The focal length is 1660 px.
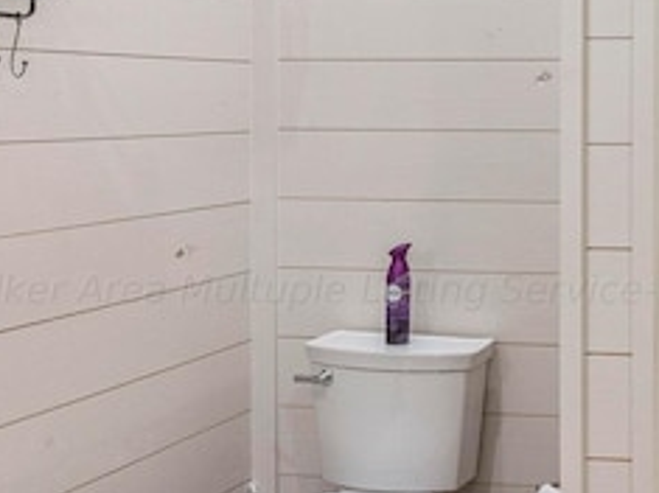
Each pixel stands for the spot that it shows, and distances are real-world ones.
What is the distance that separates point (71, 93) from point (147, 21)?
0.32 metres

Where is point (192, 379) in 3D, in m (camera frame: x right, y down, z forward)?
(-0.28, 0.28, 3.50)

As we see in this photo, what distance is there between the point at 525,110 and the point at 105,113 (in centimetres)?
95

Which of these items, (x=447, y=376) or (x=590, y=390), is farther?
(x=447, y=376)

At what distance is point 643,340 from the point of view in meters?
2.39

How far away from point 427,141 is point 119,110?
77 centimetres

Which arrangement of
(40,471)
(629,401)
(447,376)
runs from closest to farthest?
(629,401)
(40,471)
(447,376)

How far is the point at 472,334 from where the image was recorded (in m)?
3.65

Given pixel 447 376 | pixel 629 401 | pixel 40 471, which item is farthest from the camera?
pixel 447 376

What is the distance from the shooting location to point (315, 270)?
3.77 m

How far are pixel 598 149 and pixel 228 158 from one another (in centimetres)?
139

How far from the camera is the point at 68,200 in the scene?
3038 mm

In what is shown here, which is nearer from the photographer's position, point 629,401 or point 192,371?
point 629,401

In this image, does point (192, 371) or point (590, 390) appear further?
point (192, 371)

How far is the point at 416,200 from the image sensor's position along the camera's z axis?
12.1ft

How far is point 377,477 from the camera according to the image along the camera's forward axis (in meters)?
3.51

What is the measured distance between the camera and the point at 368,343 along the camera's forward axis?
3.62 metres

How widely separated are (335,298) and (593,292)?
141cm

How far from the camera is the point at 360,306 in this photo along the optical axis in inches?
147

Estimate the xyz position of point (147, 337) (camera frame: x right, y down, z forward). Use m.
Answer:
(-0.35, 0.18, 3.31)

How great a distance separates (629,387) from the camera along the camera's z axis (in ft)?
7.88

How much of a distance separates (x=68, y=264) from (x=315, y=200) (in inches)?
33.5

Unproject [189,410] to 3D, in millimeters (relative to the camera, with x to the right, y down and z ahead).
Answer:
(-289, 342, 3498)
